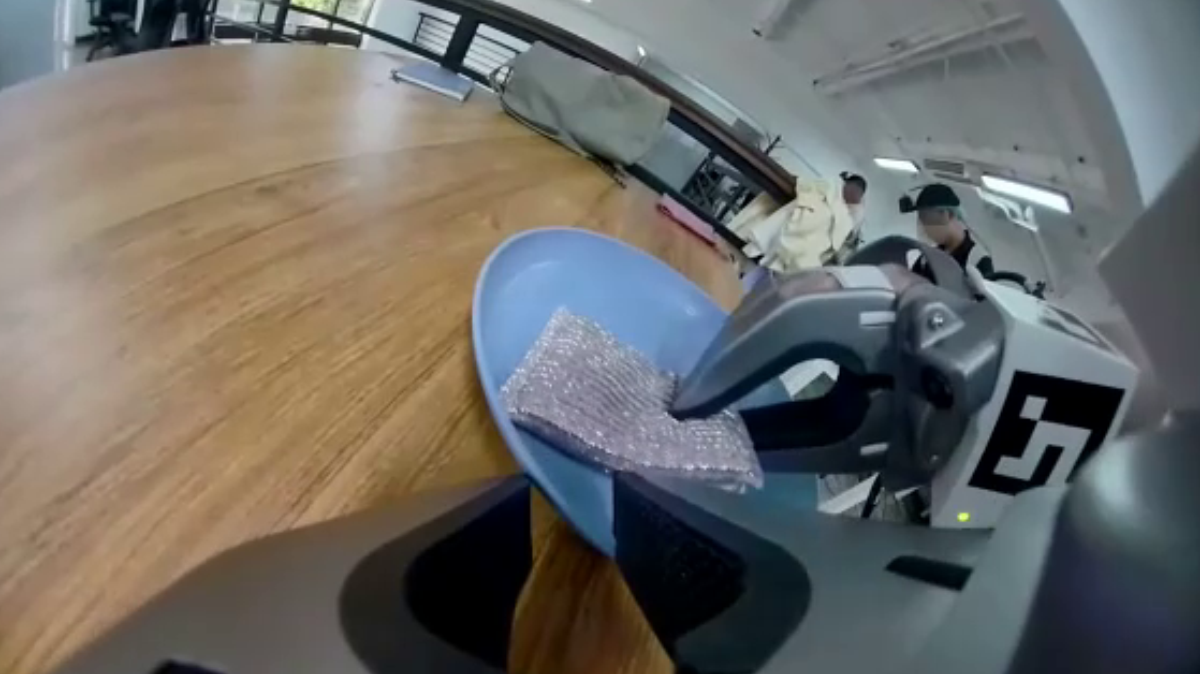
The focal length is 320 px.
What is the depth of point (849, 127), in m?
3.842
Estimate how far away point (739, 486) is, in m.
0.117
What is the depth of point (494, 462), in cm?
12.3
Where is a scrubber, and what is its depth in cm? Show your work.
Location: (617, 400)
Edge pixels: (527, 354), (731, 486)
Apparent span = √((731 − 527)² + (486 − 354)²) = 243 px
Real span ≈ 10.7 cm
Depth = focal length × real span ÷ apparent span = 320 × 10.7 ÷ 243 = 14.1 cm
